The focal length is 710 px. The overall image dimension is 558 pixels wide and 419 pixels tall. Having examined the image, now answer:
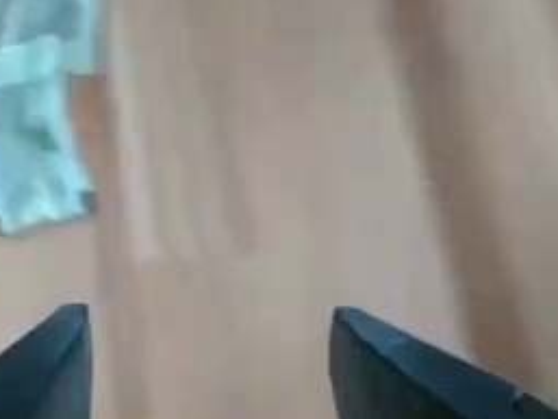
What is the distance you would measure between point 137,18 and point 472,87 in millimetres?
105

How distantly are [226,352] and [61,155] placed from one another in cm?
8.0

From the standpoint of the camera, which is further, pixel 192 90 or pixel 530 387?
pixel 192 90

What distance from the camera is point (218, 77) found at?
22.1 centimetres

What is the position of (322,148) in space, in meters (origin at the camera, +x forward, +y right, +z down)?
(0.213, 0.012, -0.018)

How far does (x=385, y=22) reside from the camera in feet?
0.73

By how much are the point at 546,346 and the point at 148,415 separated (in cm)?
10.7

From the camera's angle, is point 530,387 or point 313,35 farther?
point 313,35

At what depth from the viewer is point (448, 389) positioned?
8.1 centimetres

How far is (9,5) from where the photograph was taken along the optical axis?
230 mm

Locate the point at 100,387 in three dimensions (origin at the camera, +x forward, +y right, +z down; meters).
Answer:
(0.200, -0.052, 0.052)

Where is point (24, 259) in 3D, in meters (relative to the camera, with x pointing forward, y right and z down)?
(0.211, -0.079, 0.016)

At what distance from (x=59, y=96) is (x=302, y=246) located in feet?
0.30

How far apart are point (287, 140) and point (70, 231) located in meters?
0.07

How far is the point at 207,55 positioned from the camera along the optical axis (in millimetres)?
223

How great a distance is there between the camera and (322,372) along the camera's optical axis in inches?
7.77

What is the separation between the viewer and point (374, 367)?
0.301 ft

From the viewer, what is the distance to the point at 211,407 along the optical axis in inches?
7.74

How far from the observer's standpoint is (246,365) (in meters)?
0.20

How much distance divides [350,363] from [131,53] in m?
0.16
